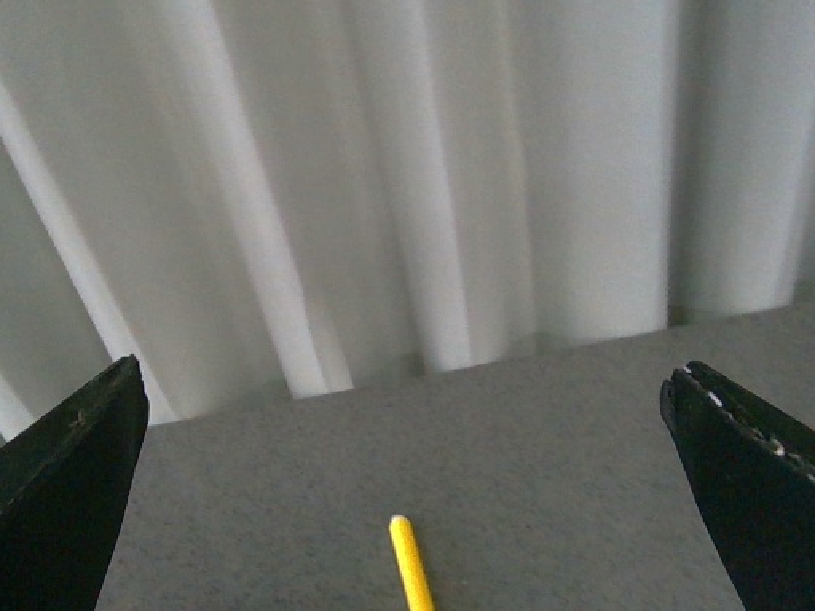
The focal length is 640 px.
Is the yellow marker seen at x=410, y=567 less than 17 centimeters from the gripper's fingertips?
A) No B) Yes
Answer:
A
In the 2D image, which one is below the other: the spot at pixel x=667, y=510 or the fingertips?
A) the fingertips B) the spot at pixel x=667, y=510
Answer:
B
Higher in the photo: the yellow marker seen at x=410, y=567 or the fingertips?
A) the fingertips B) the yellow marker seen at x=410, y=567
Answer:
A
